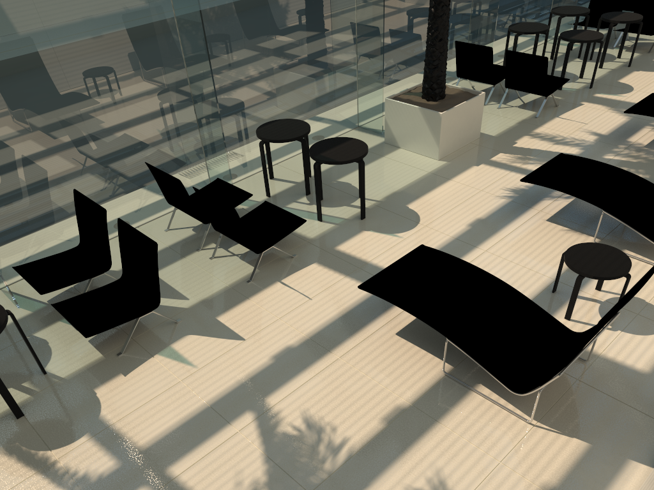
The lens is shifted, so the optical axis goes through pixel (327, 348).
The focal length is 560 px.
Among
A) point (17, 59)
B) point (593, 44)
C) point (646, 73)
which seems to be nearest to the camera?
point (17, 59)

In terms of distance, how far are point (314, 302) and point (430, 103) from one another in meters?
4.00

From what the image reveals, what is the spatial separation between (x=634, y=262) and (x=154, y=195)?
5.49m

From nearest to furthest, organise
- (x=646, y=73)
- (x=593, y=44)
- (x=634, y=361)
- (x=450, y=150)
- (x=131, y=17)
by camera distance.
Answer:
(x=634, y=361) < (x=131, y=17) < (x=450, y=150) < (x=646, y=73) < (x=593, y=44)

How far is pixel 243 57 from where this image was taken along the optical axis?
6829 mm

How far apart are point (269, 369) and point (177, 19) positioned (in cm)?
407

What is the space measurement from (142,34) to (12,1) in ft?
4.17

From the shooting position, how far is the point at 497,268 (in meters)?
5.81

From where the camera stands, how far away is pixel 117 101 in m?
6.01

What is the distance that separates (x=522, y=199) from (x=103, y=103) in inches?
194

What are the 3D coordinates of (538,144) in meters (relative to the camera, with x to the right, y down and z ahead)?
(3.03, -2.92, 7.96)

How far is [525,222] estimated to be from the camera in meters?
6.43

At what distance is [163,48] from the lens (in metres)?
6.10

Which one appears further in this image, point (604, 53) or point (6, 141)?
point (604, 53)

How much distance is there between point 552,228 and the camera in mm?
6305

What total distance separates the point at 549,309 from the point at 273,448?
9.64 feet

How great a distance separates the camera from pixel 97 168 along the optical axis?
6185 millimetres

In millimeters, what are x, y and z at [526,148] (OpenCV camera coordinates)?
(2829, -2840, 7892)

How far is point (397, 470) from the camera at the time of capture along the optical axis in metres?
4.04

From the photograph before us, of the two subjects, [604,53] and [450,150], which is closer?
[450,150]

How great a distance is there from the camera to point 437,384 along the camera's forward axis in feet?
15.2

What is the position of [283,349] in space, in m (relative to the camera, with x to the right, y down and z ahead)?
(-0.39, 0.01, 5.07)
